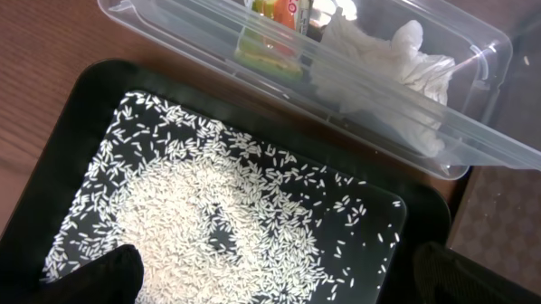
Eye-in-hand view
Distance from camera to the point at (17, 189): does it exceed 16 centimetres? yep
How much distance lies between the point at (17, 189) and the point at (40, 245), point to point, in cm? 4.9 centimetres
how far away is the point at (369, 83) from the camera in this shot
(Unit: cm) 14.6 centimetres
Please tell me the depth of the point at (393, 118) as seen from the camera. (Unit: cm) 22.4 centimetres
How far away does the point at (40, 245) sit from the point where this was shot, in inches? 8.3 inches
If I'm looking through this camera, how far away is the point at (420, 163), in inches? 9.4 inches
